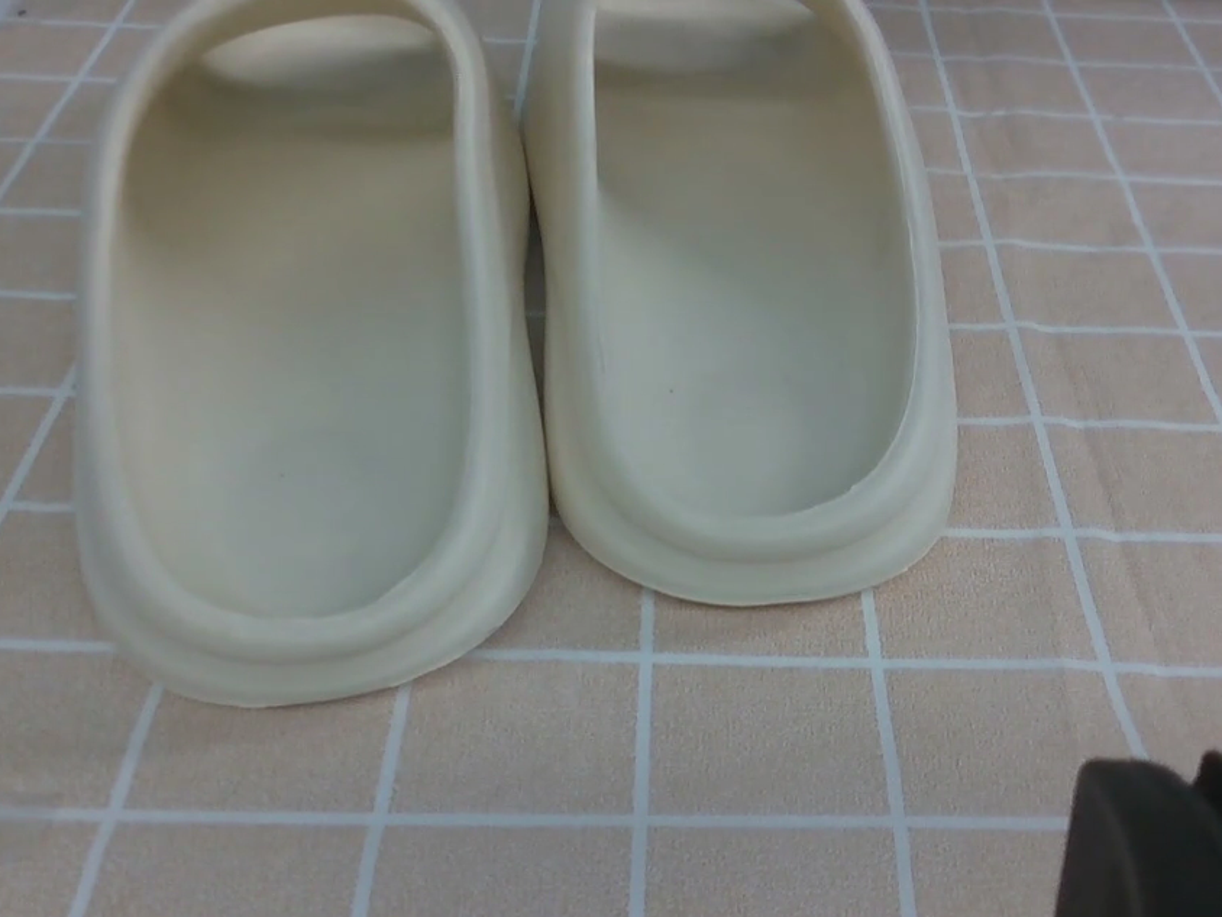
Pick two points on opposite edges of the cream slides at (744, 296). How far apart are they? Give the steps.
Physical size ≈ 9.4 cm
Opposite edges: (548, 311), (941, 282)
Size in the image = √((941 − 548)² + (311 − 282)²) = 394 px
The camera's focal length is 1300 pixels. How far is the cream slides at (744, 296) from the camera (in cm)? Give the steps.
Depth = focal length × physical size ÷ size in the image = 1300 × 9.4 ÷ 394 = 31.0 cm
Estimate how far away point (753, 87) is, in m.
0.382
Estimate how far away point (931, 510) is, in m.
0.305
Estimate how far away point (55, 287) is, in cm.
38.8
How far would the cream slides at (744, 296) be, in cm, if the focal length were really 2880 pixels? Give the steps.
Depth = focal length × physical size ÷ size in the image = 2880 × 9.4 ÷ 394 = 68.7 cm
